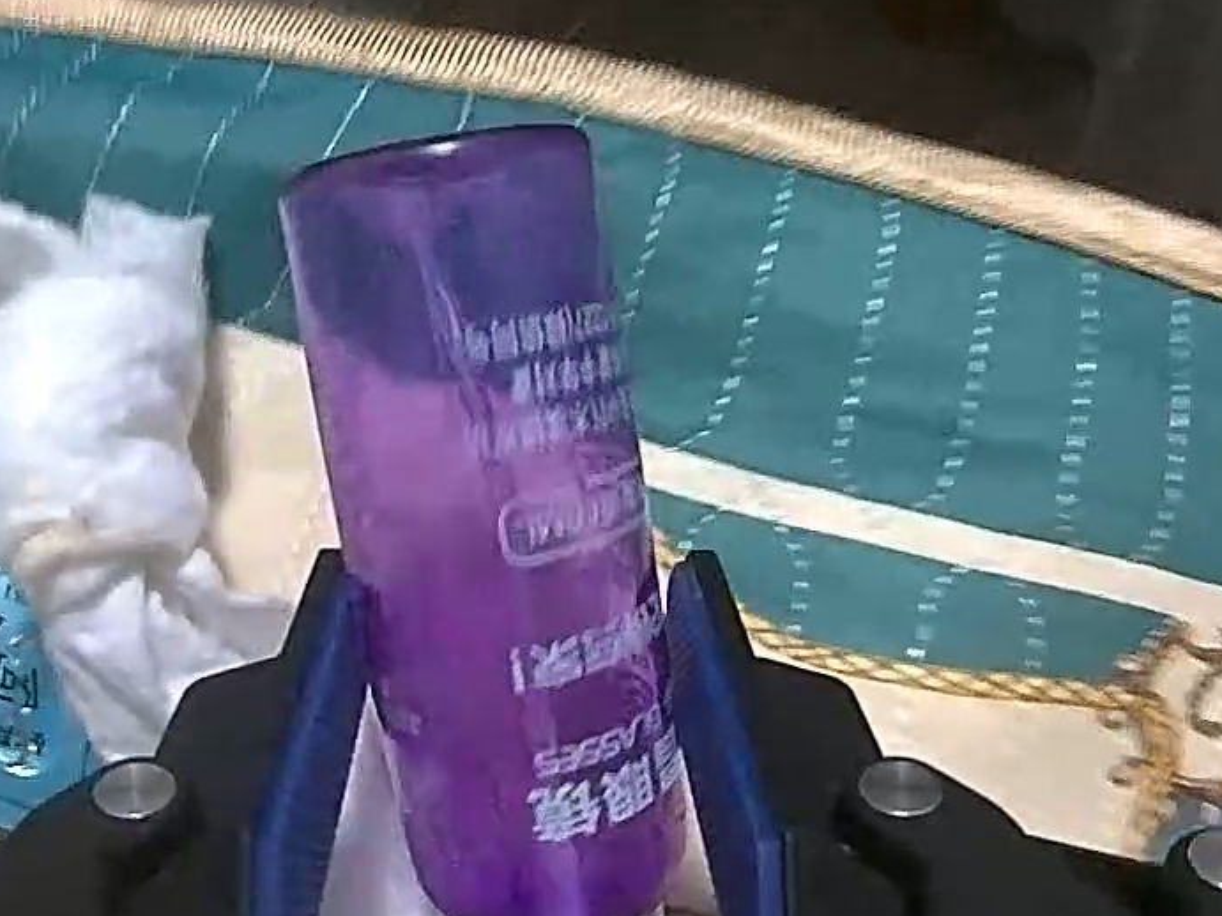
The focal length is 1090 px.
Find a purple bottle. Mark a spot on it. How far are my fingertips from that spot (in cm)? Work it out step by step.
Where the fingertips would meet: at (526, 628), depth ~ 12.9 cm
Purple bottle: at (448, 266), depth ~ 9.6 cm
Ahead = object depth - fingertip depth = 9.6 - 12.9 = -3.3 cm
Right of the fingertips ~ -0.7 cm
Down from the fingertips ~ -4.2 cm
Straight-line distance = sqrt(ahead**2 + right**2 + down**2) = sqrt((-3.3)**2 + (-0.7)**2 + (-4.2)**2) = 5.4 cm
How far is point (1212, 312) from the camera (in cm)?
16.6
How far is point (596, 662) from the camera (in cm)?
10.0
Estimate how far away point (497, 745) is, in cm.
10.1
